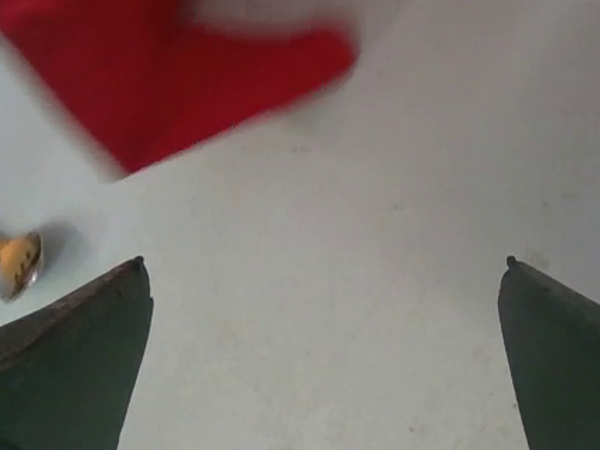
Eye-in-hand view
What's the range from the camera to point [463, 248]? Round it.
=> Estimated at 24 centimetres.
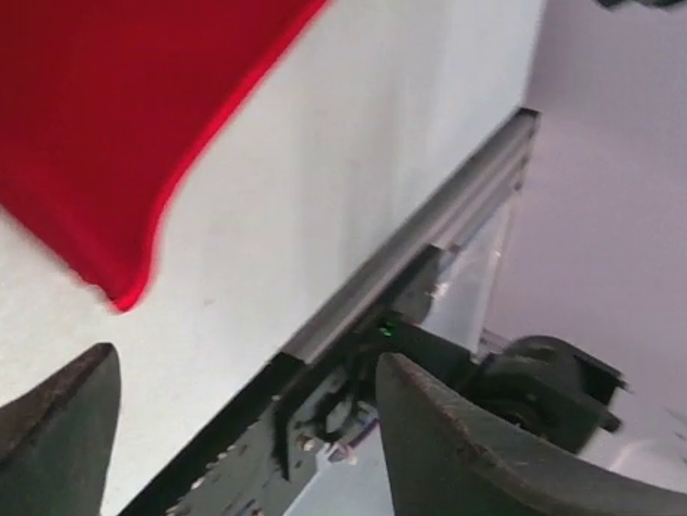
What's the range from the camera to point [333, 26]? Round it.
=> Estimated at 28 centimetres.
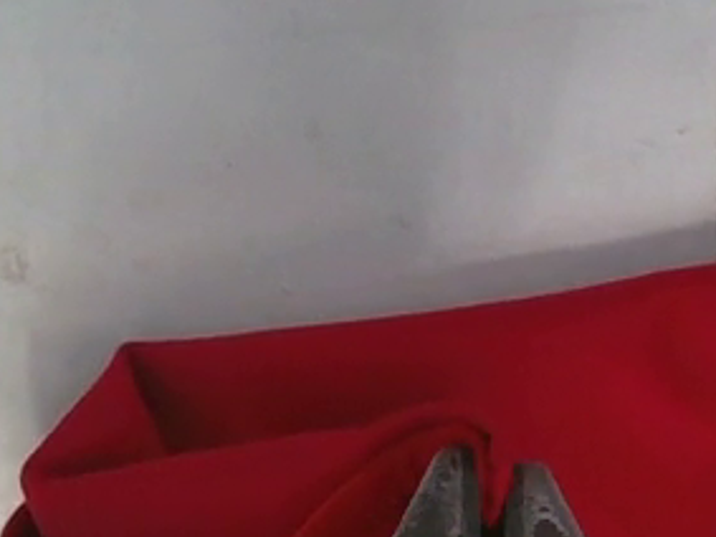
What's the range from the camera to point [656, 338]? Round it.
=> Estimated at 18 centimetres.
